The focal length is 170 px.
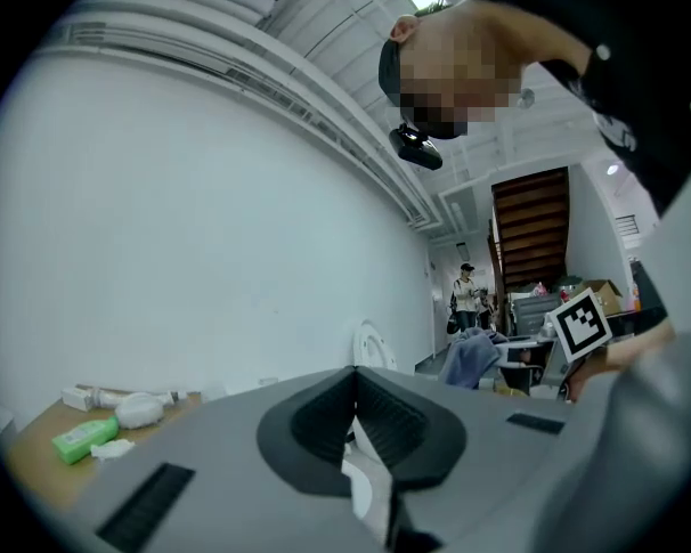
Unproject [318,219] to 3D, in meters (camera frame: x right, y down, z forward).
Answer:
(-0.198, -0.421, 1.230)

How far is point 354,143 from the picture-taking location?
4.640 ft

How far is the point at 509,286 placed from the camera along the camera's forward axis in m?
2.558

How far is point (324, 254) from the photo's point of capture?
121.2 centimetres

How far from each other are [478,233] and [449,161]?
1.843m

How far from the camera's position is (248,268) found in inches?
32.16

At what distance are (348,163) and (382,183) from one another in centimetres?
42.9

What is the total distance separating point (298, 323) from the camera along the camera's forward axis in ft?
3.175

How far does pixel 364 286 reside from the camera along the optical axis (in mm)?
1478

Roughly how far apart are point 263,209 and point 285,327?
2.290 ft

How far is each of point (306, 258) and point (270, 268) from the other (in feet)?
0.837

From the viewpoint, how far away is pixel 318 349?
1033 millimetres

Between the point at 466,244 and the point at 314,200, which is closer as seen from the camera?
the point at 314,200

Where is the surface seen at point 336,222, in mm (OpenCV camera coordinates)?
(-70, -437, 1367)

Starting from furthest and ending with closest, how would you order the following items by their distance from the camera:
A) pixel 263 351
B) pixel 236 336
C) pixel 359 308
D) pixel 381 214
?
pixel 381 214 > pixel 359 308 > pixel 263 351 > pixel 236 336

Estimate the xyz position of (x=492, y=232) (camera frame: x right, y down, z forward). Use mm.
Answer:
(2718, -850, 2577)

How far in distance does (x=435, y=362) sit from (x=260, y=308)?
8.650ft

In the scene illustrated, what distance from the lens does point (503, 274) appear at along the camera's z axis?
2548 millimetres

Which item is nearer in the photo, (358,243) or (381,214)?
(358,243)

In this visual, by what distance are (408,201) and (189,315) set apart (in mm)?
2573

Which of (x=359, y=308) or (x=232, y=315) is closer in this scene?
(x=232, y=315)

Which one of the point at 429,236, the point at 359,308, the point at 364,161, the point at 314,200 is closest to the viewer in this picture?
the point at 314,200

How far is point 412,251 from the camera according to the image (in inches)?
97.88
